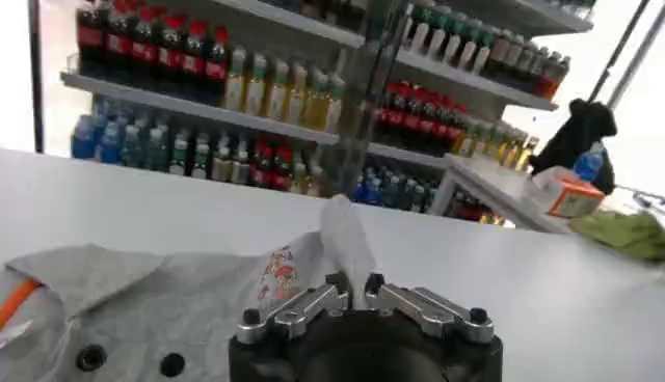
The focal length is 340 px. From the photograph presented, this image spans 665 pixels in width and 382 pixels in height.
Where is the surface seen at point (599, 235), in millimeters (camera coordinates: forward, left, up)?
(810, -633, -95)

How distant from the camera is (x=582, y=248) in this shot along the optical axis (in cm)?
73.0

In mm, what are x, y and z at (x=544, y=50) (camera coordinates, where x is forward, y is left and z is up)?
(1441, -897, 615)

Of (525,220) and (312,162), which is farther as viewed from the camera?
(312,162)

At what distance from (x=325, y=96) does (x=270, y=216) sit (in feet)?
2.966

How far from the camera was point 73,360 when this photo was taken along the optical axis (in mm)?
210

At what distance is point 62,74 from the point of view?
100.7 centimetres

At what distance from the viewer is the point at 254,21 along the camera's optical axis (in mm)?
1381

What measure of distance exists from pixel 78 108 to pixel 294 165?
2.940 ft

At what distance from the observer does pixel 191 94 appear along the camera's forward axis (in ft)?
3.706

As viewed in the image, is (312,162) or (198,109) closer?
(198,109)

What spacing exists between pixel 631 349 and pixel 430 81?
1457mm

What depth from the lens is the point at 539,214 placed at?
0.897 meters

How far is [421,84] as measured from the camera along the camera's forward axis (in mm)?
1643

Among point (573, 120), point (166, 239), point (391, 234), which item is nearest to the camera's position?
point (166, 239)

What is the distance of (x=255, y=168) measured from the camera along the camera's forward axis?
4.218ft

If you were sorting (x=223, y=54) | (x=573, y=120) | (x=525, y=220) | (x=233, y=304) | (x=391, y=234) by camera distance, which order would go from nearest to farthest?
(x=233, y=304) → (x=391, y=234) → (x=525, y=220) → (x=223, y=54) → (x=573, y=120)

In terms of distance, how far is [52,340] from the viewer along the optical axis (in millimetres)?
217

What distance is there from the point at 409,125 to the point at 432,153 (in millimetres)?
162

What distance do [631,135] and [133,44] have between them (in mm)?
3071

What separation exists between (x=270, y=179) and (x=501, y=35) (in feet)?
3.539

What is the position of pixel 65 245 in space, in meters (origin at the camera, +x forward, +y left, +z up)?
(0.293, 0.231, -0.043)
